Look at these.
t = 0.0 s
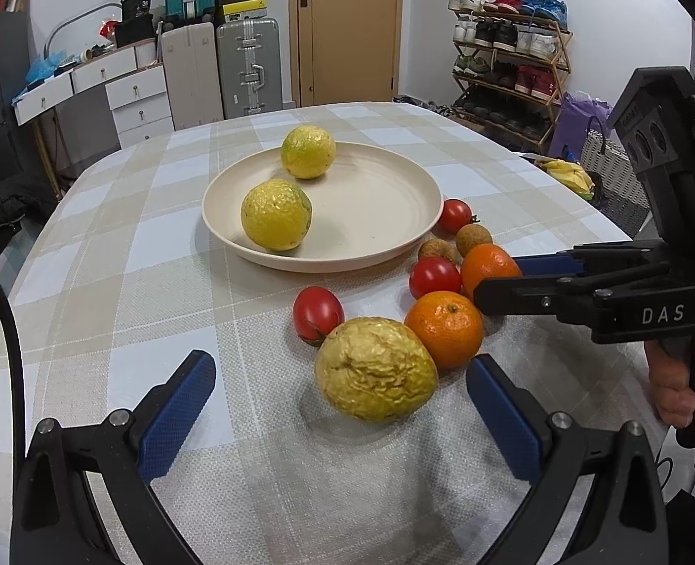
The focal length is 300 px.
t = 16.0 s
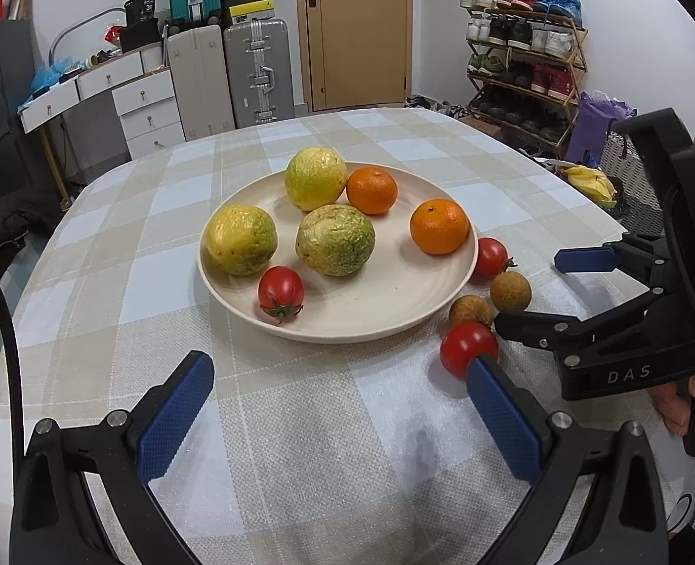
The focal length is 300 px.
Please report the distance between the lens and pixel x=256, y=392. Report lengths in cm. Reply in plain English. Its depth is about 17.8 centimetres.
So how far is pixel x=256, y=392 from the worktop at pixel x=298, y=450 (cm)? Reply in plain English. Roughly 4.7 centimetres.
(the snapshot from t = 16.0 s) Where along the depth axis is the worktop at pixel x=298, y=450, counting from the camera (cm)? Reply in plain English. Maybe 15.3 centimetres.
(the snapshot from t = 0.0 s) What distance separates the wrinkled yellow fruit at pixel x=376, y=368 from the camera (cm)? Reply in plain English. Depth: 13.0 centimetres.
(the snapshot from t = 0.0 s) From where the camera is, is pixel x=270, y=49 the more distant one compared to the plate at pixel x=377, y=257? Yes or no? yes
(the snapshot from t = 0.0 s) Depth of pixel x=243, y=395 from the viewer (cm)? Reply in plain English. Close to 16.8 centimetres.
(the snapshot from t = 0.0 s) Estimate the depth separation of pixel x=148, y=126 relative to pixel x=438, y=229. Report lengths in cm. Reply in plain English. It's 121.3 centimetres farther away.
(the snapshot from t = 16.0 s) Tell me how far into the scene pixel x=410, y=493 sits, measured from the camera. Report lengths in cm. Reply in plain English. I'd estimate 13.3 centimetres.
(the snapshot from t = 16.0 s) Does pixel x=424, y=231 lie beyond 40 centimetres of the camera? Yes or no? no
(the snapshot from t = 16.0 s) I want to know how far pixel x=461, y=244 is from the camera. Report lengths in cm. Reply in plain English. The camera is 24.0 centimetres from pixel x=461, y=244.
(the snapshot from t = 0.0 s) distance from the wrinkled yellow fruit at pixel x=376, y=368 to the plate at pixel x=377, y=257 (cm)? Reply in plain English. It's about 10.6 centimetres.
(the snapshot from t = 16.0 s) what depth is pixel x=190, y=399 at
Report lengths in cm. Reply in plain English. Somewhere near 8.9 centimetres.
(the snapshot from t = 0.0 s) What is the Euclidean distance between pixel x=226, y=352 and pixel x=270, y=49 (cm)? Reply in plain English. Around 200.6 centimetres, point to point.
